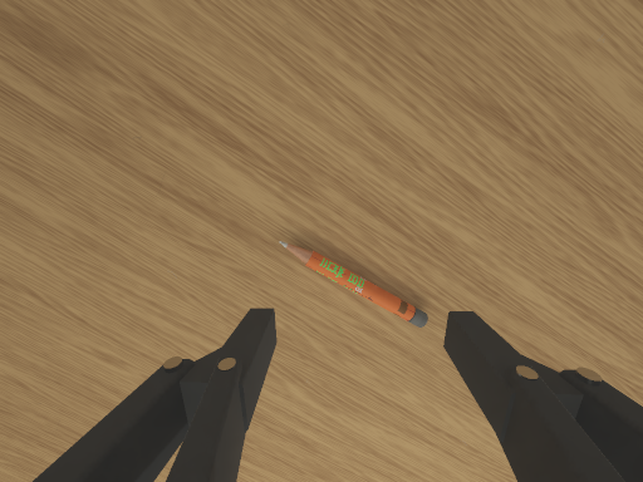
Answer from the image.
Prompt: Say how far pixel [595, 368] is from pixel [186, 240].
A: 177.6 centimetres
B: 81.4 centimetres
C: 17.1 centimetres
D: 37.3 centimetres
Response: D: 37.3 centimetres

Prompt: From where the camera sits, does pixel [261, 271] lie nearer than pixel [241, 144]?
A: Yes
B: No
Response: B: No

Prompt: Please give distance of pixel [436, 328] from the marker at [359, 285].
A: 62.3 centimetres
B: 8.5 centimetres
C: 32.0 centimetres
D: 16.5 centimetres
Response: B: 8.5 centimetres

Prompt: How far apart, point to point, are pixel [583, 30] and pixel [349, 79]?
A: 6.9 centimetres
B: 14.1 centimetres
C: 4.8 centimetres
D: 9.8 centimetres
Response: B: 14.1 centimetres

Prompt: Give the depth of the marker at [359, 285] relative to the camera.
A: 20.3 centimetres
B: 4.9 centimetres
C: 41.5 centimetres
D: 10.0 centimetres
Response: A: 20.3 centimetres

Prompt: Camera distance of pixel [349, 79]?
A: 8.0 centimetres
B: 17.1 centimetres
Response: B: 17.1 centimetres

